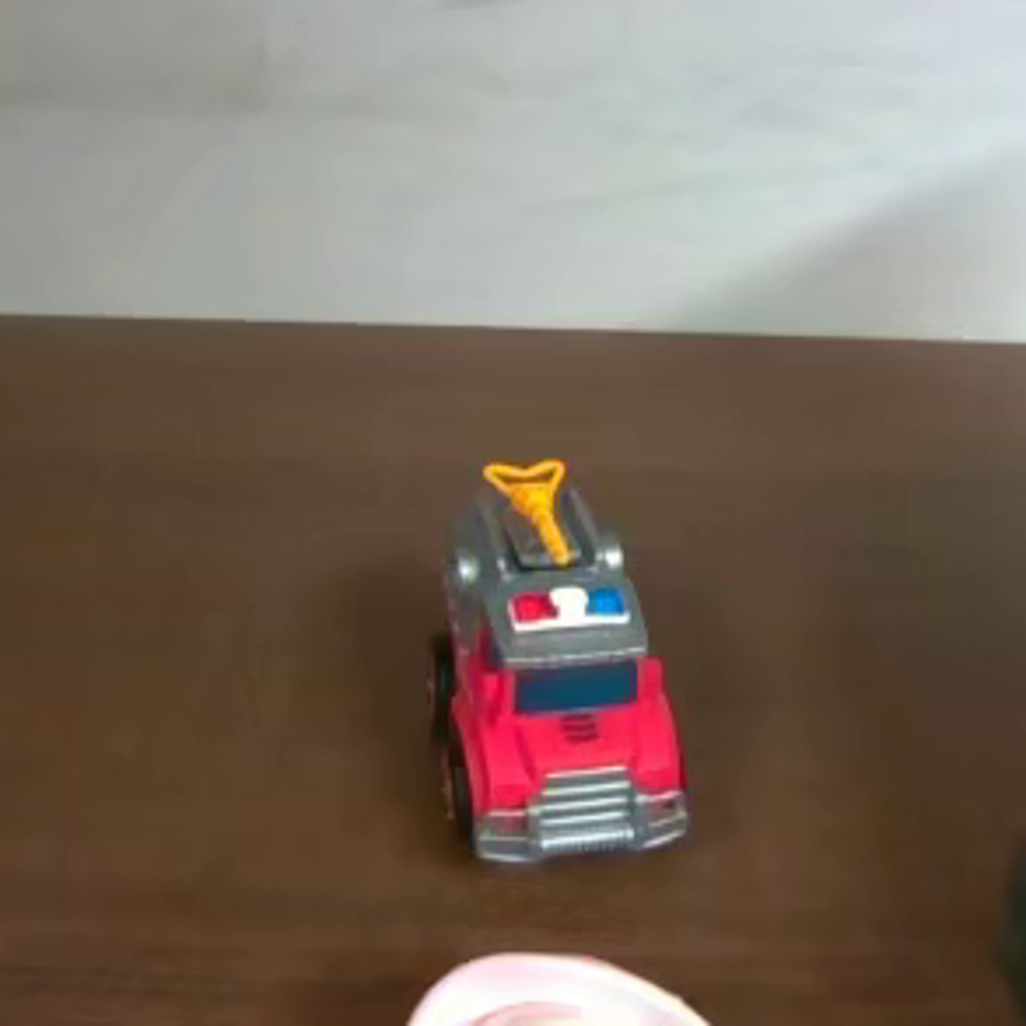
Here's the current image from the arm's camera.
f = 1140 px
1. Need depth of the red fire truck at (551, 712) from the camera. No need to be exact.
About 30 cm.
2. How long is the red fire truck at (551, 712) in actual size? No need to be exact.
About 11 cm.
